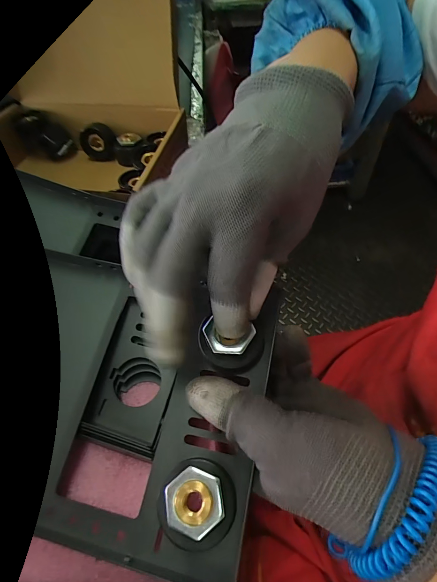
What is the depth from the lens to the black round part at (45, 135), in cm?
42.0
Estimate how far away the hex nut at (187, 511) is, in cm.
15.8
